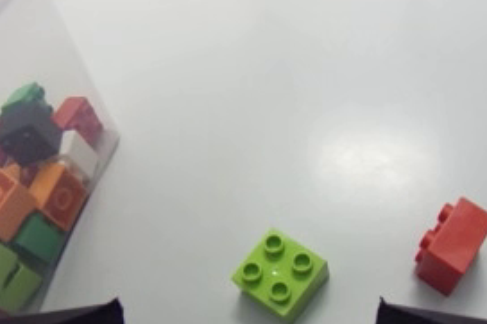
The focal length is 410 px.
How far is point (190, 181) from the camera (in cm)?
23.9
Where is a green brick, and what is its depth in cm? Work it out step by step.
Position in the image: (283, 274)
Endpoints: (249, 253), (312, 296)
Size in the image = √((312 − 249)² + (296 − 253)²) = 76 px
Real size ≈ 3.4 cm
Distance = focal length × real size ÷ size in the image = 410 × 3.4 ÷ 76 = 18.3 cm
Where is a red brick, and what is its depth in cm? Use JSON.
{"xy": [455, 246], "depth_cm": 15.0}
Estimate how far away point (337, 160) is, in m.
0.222
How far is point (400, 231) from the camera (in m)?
0.192
